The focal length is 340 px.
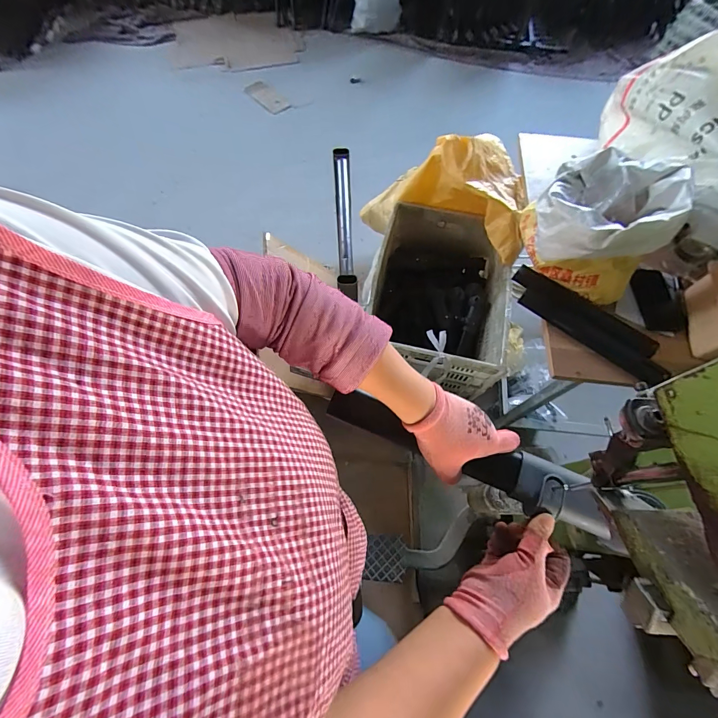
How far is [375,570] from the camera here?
110.0cm

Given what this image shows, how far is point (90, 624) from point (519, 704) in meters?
1.53

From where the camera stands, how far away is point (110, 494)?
15.5 cm

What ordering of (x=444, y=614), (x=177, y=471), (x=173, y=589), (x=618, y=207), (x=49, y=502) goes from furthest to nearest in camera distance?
(x=618, y=207)
(x=444, y=614)
(x=177, y=471)
(x=173, y=589)
(x=49, y=502)

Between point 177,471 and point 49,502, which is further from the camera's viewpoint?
point 177,471

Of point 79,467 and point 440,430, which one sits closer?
point 79,467

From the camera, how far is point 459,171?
3.674 feet

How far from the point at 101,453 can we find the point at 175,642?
0.309 ft

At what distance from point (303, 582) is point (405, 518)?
3.729 ft

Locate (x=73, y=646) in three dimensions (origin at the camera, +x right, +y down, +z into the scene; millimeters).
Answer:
(-108, 109, 129)

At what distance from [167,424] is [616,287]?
90.1 cm

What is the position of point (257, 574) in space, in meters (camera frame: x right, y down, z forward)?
(-0.056, 0.119, 0.189)

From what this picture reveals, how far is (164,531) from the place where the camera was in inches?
6.41

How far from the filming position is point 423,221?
1421 millimetres

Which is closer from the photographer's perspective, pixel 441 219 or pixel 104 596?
pixel 104 596

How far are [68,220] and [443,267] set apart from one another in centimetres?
142.2

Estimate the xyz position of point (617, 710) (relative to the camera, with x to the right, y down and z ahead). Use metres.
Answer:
(0.785, 1.068, 1.036)

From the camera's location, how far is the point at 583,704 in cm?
107.1

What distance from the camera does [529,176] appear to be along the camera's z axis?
0.98 meters

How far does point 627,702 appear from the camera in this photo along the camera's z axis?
1.04 m

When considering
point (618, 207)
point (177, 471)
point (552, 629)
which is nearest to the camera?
point (177, 471)

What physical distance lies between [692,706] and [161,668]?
1.58 metres

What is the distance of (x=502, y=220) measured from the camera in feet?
3.82
